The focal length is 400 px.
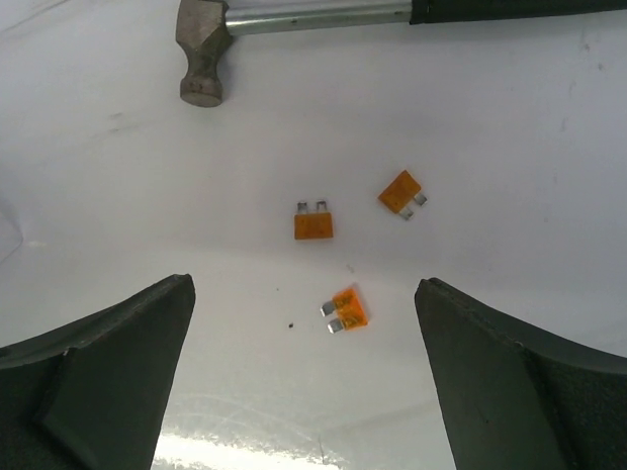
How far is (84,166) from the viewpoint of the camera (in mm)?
207

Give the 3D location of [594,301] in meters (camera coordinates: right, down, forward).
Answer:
(0.135, 0.032, 0.190)

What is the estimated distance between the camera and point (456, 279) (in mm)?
194

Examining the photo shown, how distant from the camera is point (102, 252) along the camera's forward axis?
0.676ft

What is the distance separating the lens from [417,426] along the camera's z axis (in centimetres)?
19.5

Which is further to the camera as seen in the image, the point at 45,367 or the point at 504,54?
the point at 504,54

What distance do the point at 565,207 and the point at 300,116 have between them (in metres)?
0.136

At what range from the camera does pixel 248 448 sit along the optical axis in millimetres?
201

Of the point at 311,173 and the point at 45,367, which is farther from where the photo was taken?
the point at 311,173

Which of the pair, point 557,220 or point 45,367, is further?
point 557,220

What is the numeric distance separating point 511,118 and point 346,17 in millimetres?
93

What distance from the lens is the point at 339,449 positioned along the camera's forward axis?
0.198 m

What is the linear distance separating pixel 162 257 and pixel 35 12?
14.6cm

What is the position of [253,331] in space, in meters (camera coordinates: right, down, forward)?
(-0.030, 0.049, 0.201)

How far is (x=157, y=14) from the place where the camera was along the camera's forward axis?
0.203 metres

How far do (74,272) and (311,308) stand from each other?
0.416 feet

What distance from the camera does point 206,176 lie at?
20.2 centimetres

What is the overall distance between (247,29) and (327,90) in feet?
0.156

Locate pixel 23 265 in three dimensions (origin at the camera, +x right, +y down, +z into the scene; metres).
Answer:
(-0.155, 0.016, 0.209)

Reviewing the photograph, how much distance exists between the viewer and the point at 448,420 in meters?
0.116

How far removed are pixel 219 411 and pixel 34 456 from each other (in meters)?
0.145
